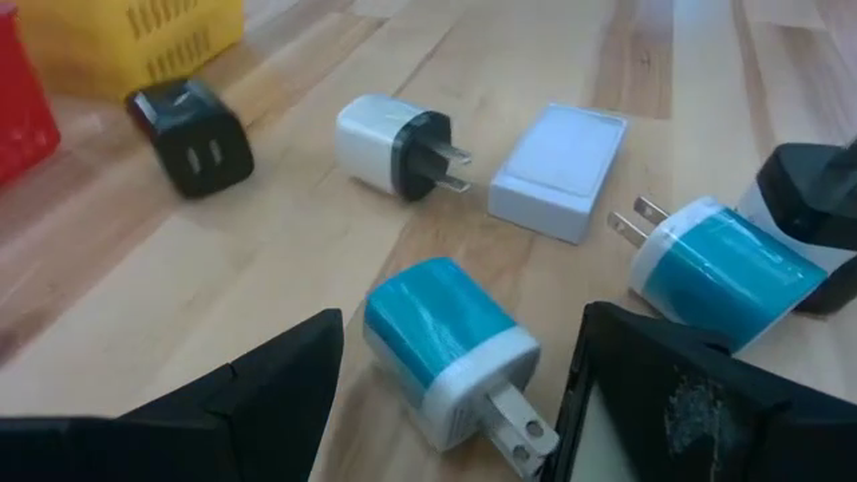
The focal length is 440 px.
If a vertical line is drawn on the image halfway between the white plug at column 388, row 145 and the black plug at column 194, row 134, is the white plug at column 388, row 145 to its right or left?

right

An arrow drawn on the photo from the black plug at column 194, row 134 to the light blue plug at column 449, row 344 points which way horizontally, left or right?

right

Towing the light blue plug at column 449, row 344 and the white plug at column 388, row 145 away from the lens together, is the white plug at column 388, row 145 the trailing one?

no

